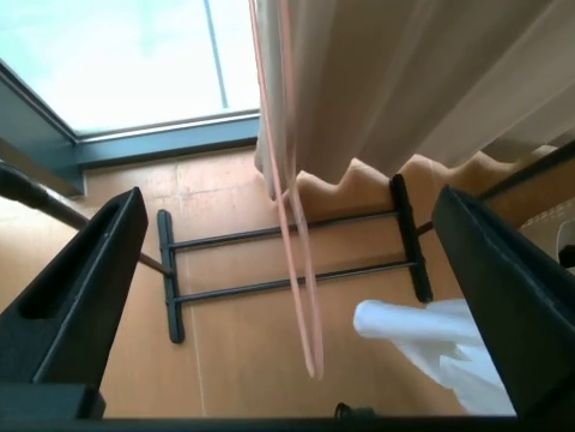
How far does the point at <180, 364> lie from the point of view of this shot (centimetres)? 109.6 cm
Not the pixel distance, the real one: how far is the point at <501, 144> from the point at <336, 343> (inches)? 29.9 in
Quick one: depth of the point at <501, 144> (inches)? 46.8 in
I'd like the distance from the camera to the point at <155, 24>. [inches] 34.7 in
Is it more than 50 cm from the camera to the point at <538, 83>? Yes
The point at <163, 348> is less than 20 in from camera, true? No
